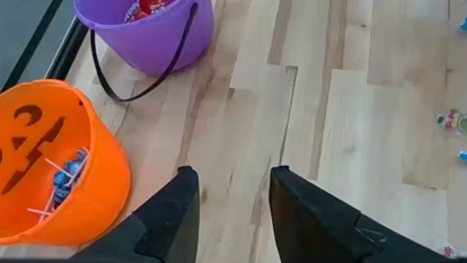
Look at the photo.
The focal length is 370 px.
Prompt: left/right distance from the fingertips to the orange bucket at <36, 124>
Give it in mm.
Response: left 222 millimeters

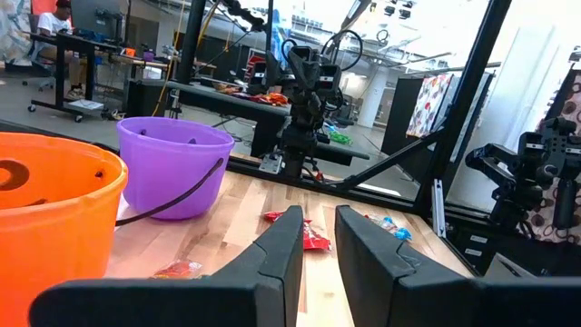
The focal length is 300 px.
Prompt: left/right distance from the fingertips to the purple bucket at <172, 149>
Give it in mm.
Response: left 176 millimeters

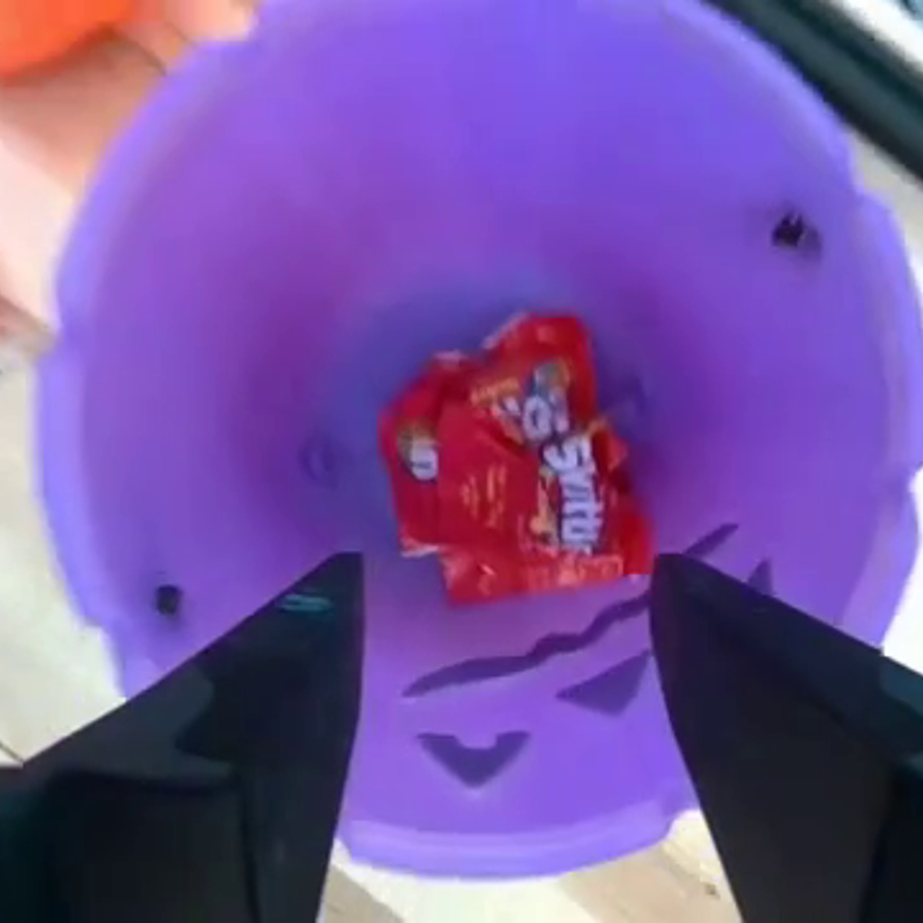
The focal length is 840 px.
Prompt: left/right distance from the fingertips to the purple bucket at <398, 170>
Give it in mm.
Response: left 25 millimeters

